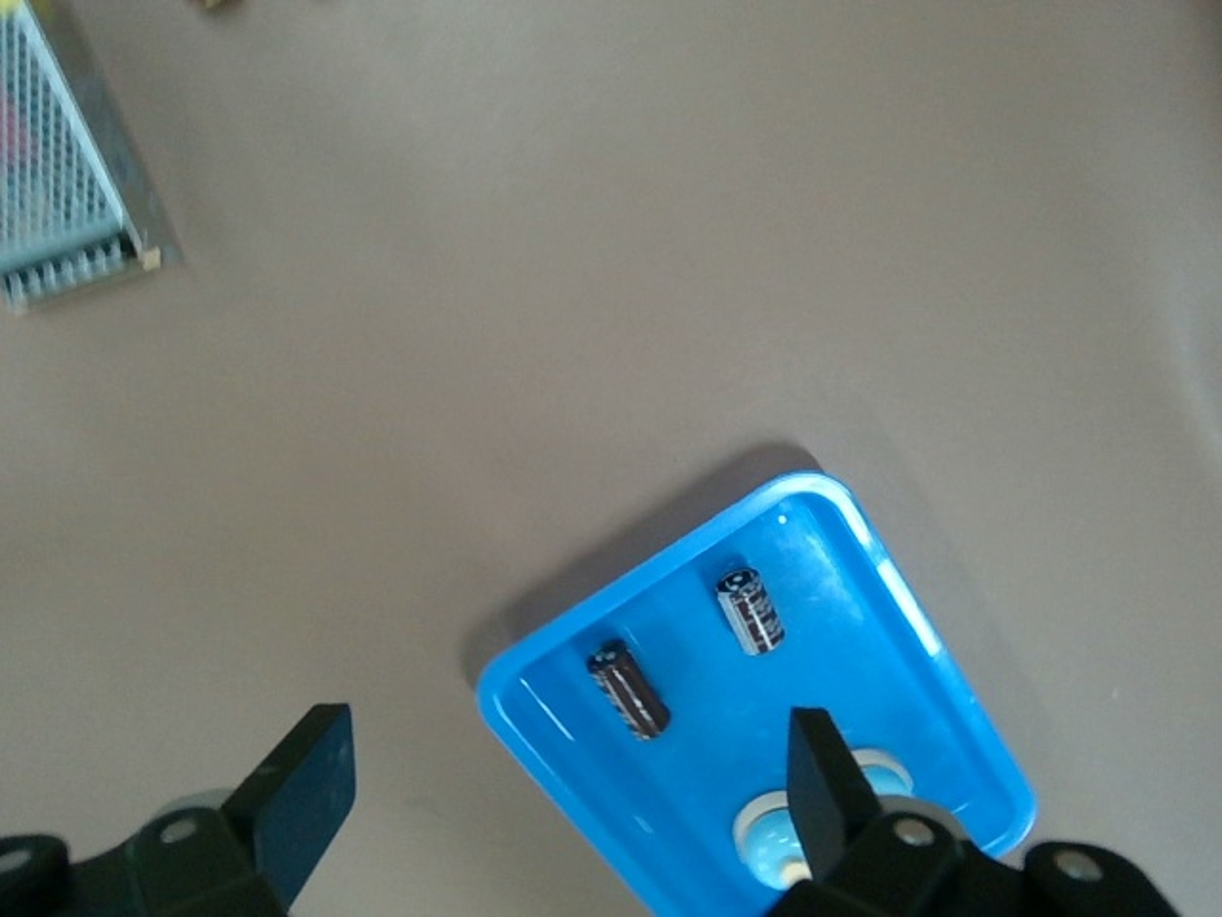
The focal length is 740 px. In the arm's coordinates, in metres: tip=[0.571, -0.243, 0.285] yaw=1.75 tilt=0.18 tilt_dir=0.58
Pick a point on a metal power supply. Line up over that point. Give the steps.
Metal power supply: at (58, 182)
Going straight down, the gripper lands at: (564, 448)
Gap right in the image ≈ -0.243 m
Gap up in the image ≈ 0.152 m
Image right, in the arm's axes = (cos(yaw), sin(yaw)) = (cos(1.75), sin(1.75)) = (-0.178, 0.984)
Image up, in the arm's axes = (-sin(yaw), cos(yaw)) = (-0.984, -0.178)
Move = gap right × image right + gap up × image up = -0.243 × (-0.178, 0.984) + 0.152 × (-0.984, -0.178) = (-0.106, -0.266) m
New position = tip + move = (0.571, -0.243) + (-0.106, -0.266) = (0.465, -0.509) m
Length of the move = √((-0.106)² + (-0.266)²) = 0.286 m
Lined up before the move (within 0.02 m)? 0.286 ≥ 0.02, so no
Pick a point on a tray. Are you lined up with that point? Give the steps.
Tray: at (879, 660)
Going straight down, the gripper lands at: (564, 448)
Gap right in the image ≈ 0.206 m
Gap up in the image ≈ -0.154 m
Image right, in the arm's axes = (cos(yaw), sin(yaw)) = (cos(1.75), sin(1.75)) = (-0.178, 0.984)
Image up, in the arm's axes = (-sin(yaw), cos(yaw)) = (-0.984, -0.178)
Move = gap right × image right + gap up × image up = 0.206 × (-0.178, 0.984) + (-0.154) × (-0.984, -0.178) = (0.115, 0.230) m
New position = tip + move = (0.571, -0.243) + (0.115, 0.230) = (0.686, -0.013) m
Length of the move = √(0.115² + 0.230²) = 0.257 m
Lined up (within 0.02 m)? 0.257 ≥ 0.02, so no
